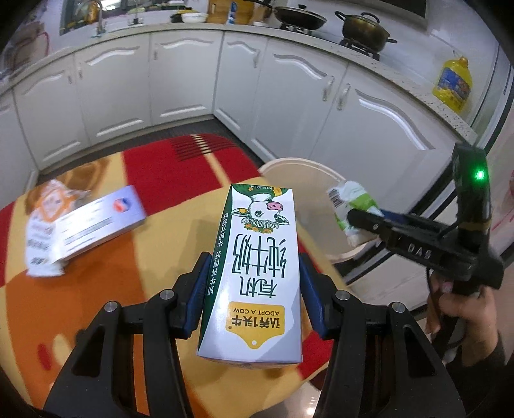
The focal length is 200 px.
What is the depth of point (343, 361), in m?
0.043
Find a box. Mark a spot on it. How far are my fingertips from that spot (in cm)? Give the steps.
Where the fingertips would meet: at (254, 262), depth ~ 13.1 cm
Box: at (250, 318), depth ~ 8.0 cm
Forward = object depth - fingertip depth = 8.0 - 13.1 = -5.1 cm
Right of the fingertips ~ -0.1 cm
Down from the fingertips ~ 1.4 cm
Distance = sqrt(forward**2 + right**2 + down**2) = sqrt((-5.1)**2 + (-0.1)**2 + 1.4**2) = 5.3 cm
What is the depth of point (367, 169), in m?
0.596
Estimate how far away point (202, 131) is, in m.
1.256
